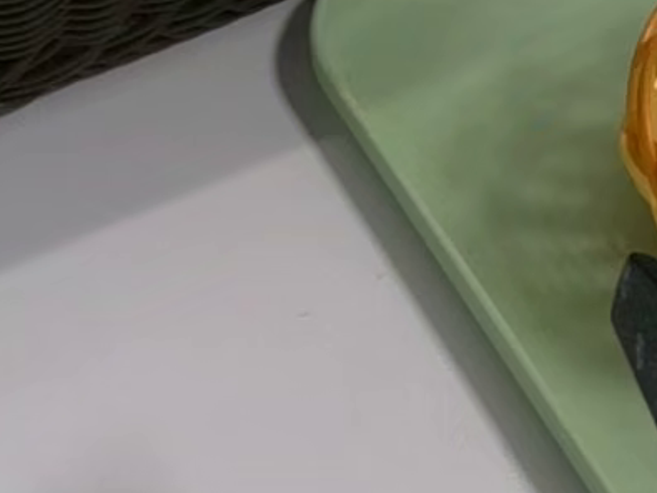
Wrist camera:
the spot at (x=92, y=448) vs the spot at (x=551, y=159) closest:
the spot at (x=92, y=448)
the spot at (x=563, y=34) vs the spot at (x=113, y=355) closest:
the spot at (x=113, y=355)
